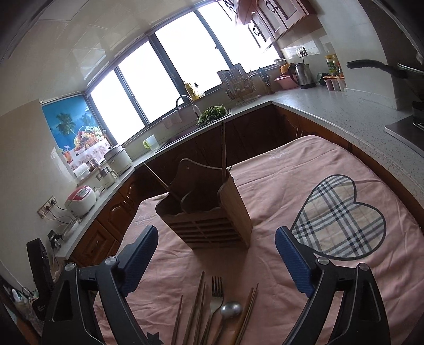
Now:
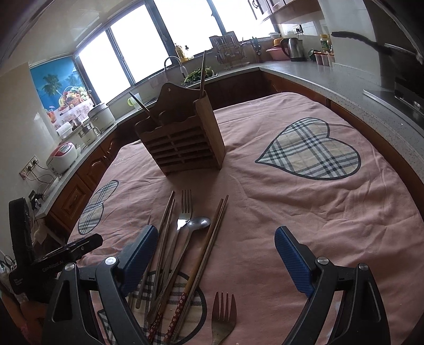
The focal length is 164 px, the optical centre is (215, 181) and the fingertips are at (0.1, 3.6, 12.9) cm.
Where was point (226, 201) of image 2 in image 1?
[256, 289]
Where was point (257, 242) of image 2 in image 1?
[284, 328]
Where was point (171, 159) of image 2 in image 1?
[198, 239]
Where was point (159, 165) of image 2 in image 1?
[185, 242]
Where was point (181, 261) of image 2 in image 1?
[216, 341]
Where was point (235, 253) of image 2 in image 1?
[264, 337]
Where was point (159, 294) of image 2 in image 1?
out of view
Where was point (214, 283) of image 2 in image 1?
out of view
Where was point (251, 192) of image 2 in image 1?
[280, 278]
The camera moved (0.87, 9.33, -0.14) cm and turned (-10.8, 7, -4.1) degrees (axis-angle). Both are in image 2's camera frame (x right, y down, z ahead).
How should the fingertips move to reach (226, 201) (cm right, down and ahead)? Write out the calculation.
Match in image 1: (256, 289)
Lens distortion: too large to triangulate
Depth ≈ 23.7 cm
Right of the camera = (x − centre x) × depth / focal length = (226 − 215) × 23.7 / 164 = 1.6 cm
Down from the camera = (y − centre y) × depth / focal length = (201 − 181) × 23.7 / 164 = 2.9 cm
From the fingertips = (right, down, depth) − fingertips = (1.6, 2.9, 23.7) − (0.1, 3.6, 12.9) = (1.5, -0.7, 10.8) cm
Between the fingers? no
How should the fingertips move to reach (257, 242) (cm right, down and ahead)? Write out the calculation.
Match in image 1: (284, 328)
Lens distortion: too large to triangulate
Depth ≈ 17.2 cm
Right of the camera ≈ 4.8 cm
Down from the camera ≈ 6.9 cm
From the fingertips = (right, down, depth) − fingertips = (4.8, 6.9, 17.2) − (0.1, 3.6, 12.9) = (4.7, 3.3, 4.3) cm
Between the fingers? no
